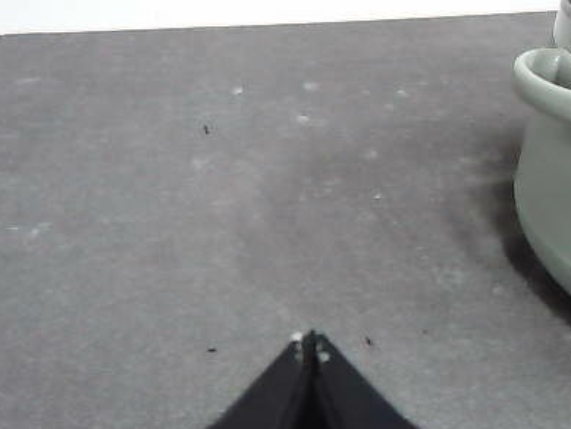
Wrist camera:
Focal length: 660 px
The distance between the lens and the point at (213, 271) is 14.0 in.
The distance between the lens and the point at (5, 416) is 10.9 in.
The distance between the lens and the point at (504, 417) is 10.6 in.
The distance between the lens and the point at (273, 28) is 28.5 in.
